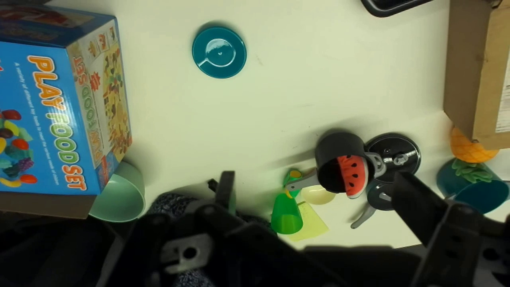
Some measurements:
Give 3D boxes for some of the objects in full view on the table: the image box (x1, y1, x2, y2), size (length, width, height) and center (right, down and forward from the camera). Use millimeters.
black toy pot: [286, 131, 386, 193]; [212, 111, 90]; [177, 32, 618] mm

